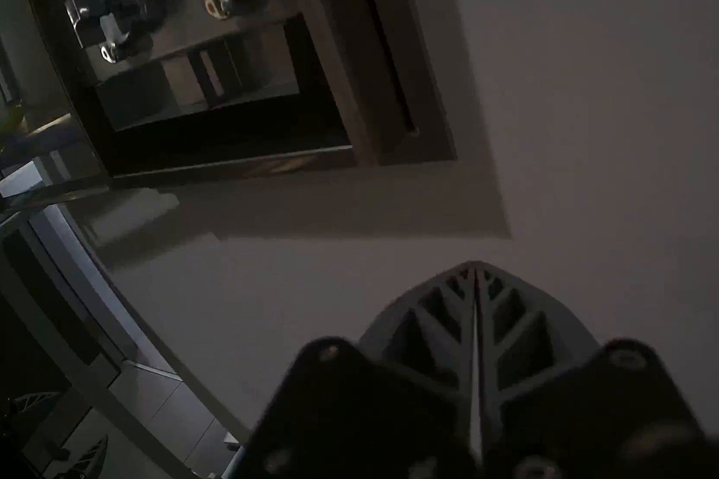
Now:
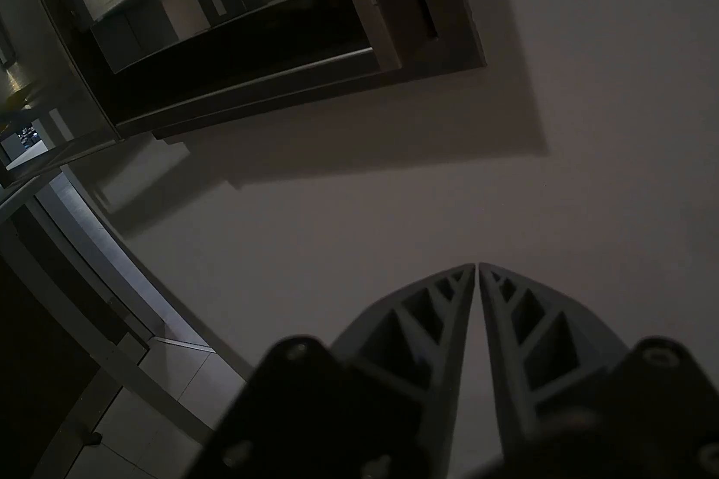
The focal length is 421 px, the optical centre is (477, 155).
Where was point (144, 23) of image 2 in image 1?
[146, 85]
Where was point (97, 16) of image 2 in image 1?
[102, 77]
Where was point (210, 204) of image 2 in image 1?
[194, 251]
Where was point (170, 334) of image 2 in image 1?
[141, 359]
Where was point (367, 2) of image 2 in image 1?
[350, 108]
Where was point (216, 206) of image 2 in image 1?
[200, 254]
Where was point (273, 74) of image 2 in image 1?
[262, 156]
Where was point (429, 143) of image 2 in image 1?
[403, 220]
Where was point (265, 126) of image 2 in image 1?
[252, 189]
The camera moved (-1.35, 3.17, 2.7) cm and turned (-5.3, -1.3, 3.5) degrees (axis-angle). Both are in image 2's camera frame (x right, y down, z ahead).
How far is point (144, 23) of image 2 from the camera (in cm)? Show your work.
Match in image 1: (146, 85)
Lens distortion: too large to triangulate
Estimated depth: about 25.9 cm
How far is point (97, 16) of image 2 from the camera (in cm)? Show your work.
Match in image 1: (102, 77)
Lens distortion: too large to triangulate
Estimated depth: about 26.6 cm
